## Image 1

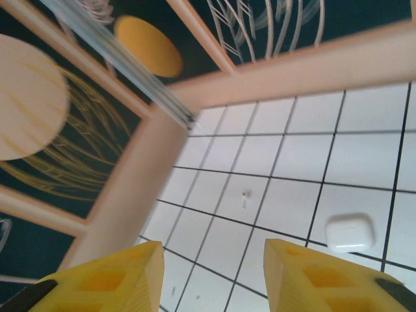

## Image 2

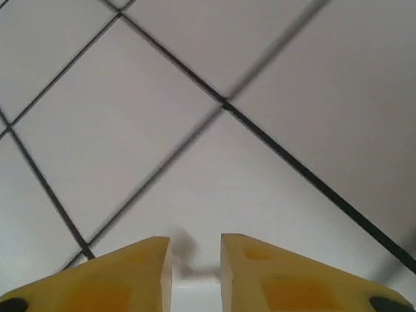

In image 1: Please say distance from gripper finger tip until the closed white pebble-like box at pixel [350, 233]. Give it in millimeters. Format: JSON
{"estimate_mm": 336}
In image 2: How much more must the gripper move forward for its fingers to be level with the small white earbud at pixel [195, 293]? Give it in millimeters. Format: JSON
{"estimate_mm": 53}
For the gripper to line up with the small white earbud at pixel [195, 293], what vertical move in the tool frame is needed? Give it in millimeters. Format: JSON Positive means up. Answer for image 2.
{"up_mm": -77}
